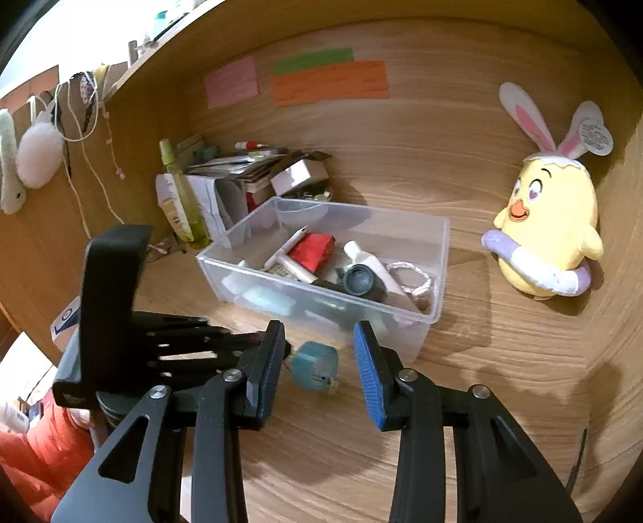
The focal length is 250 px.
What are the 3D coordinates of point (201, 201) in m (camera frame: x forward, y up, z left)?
(0.391, 0.115, 0.203)

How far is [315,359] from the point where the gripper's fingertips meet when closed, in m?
0.053

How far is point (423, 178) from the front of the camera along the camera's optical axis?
350 mm

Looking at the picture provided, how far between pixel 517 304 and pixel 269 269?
1.073 ft

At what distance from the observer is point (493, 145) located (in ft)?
0.850

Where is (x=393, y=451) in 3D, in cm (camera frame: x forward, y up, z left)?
(14.9, -14.5, -6.0)

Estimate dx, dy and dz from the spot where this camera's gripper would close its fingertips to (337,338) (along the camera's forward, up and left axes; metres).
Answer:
(0.114, -0.036, -0.020)

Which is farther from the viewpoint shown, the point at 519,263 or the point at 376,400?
the point at 519,263

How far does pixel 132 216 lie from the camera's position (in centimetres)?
41.7

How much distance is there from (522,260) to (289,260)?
27.4 centimetres

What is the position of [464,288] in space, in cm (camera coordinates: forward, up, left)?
(27.1, -2.7, -18.5)

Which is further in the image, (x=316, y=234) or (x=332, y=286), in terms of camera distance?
(x=316, y=234)

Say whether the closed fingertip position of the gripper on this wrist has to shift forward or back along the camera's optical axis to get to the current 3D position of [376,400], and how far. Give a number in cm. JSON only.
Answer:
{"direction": "back", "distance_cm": 5.4}

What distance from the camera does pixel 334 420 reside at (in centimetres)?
18.0

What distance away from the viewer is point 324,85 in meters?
0.323

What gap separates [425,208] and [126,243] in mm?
405

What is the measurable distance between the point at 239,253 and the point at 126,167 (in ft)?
1.146

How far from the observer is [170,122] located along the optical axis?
43.0 centimetres

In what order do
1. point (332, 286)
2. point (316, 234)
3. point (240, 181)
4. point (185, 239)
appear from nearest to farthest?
1. point (332, 286)
2. point (316, 234)
3. point (240, 181)
4. point (185, 239)

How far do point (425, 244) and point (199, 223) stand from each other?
0.387 meters

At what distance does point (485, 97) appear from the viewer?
221 millimetres

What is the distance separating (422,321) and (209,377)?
0.486 ft

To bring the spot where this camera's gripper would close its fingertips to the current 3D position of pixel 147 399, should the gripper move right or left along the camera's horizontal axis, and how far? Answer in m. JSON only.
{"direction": "left", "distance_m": 0.059}

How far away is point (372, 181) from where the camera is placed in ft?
1.303

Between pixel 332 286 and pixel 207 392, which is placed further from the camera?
pixel 332 286

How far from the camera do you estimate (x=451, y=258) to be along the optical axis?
0.319 m

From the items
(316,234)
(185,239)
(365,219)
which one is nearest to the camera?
(365,219)
